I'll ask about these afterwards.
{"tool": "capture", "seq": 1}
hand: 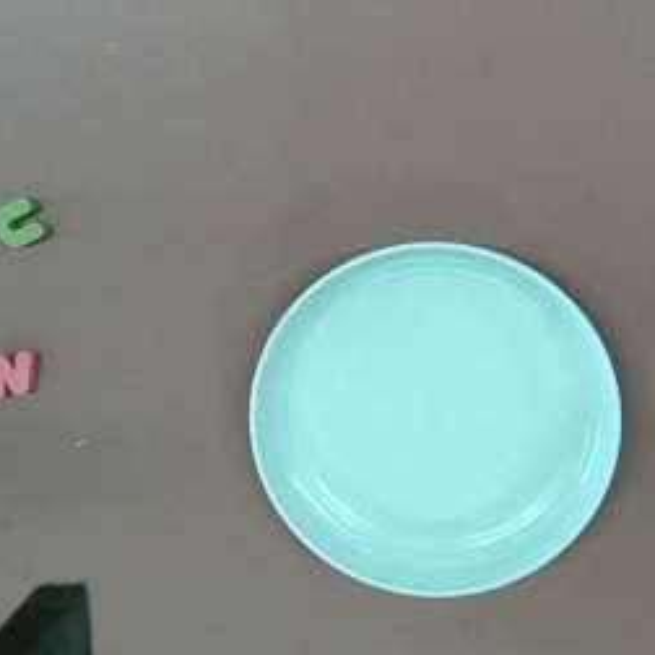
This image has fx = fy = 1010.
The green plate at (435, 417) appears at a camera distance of 55.4 centimeters.
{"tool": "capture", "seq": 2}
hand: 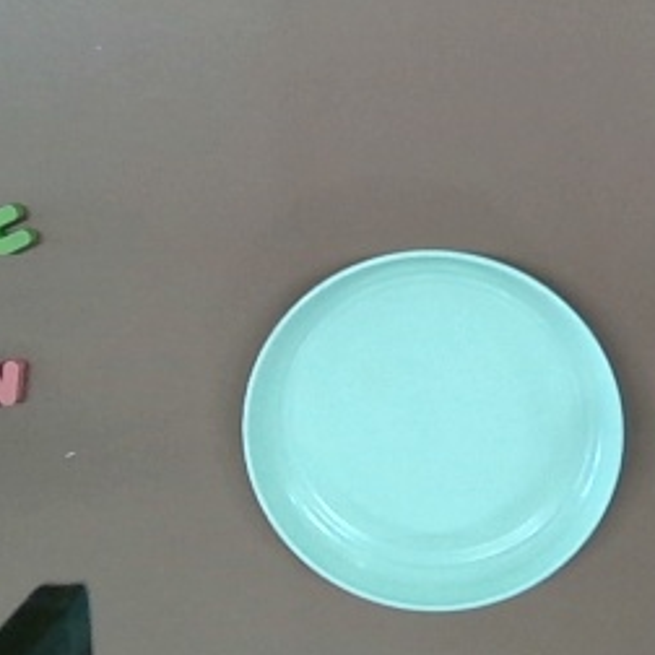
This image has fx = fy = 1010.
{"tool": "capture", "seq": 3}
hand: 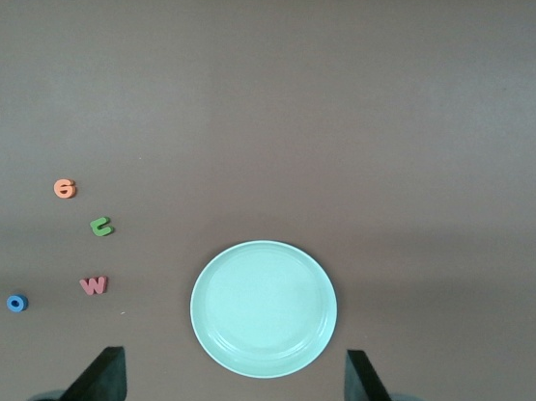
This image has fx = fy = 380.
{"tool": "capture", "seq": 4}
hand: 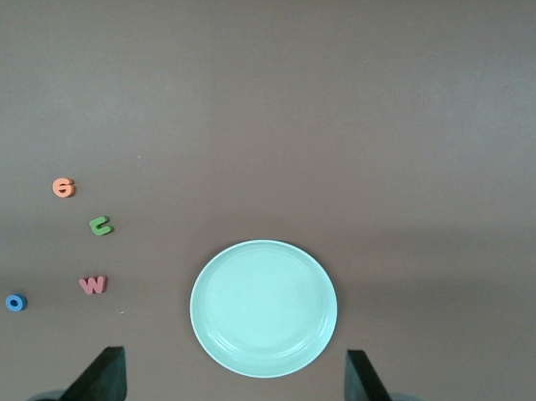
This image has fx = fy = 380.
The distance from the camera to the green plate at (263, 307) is 52.1 centimeters.
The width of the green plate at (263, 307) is 20.0 centimeters.
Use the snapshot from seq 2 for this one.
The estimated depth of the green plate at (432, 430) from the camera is 54.2 centimeters.
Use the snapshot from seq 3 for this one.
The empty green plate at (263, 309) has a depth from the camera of 52.4 centimeters.
